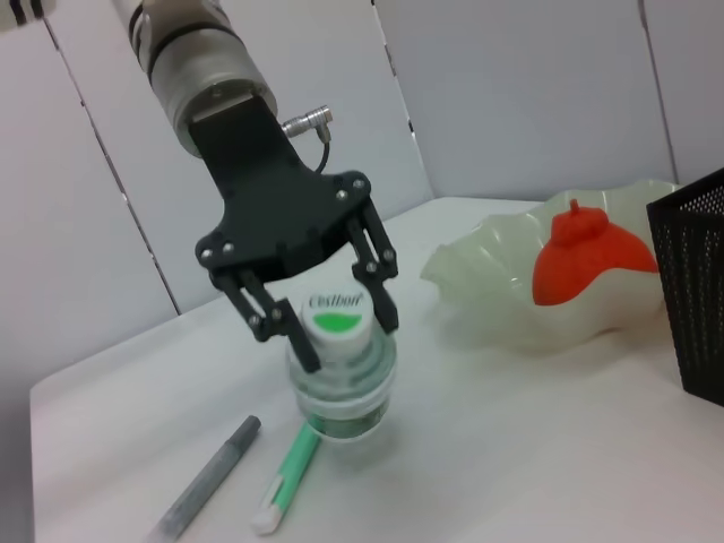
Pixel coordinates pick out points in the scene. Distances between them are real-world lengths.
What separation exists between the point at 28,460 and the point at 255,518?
54.5cm

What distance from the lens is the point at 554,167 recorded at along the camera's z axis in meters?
0.788

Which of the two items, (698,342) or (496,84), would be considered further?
(496,84)

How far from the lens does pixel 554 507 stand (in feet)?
1.078

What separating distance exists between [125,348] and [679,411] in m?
0.630

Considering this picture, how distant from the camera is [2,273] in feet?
2.553

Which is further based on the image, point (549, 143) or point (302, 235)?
point (549, 143)

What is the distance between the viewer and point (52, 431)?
0.632 meters

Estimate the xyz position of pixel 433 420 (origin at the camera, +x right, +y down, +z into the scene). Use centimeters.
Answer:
(4.1, 9.3, 43.5)

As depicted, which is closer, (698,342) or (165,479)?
(698,342)

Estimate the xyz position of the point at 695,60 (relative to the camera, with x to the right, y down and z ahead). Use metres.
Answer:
(0.280, -0.183, 0.595)

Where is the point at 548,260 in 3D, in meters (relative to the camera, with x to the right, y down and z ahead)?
(0.126, -0.009, 0.483)

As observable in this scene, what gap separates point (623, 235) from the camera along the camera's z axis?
18.46 inches

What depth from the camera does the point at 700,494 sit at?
12.05 inches

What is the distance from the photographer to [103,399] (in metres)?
0.668

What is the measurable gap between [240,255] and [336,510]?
0.516 feet

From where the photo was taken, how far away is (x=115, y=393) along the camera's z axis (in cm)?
67.3

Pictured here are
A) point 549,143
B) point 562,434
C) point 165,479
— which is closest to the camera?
point 562,434

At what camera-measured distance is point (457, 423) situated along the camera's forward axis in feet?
1.386

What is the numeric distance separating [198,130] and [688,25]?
44.6cm

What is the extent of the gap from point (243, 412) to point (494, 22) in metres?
0.507

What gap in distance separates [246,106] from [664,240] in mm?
225

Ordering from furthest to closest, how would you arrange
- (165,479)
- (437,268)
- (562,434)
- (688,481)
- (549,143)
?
(549,143)
(437,268)
(165,479)
(562,434)
(688,481)
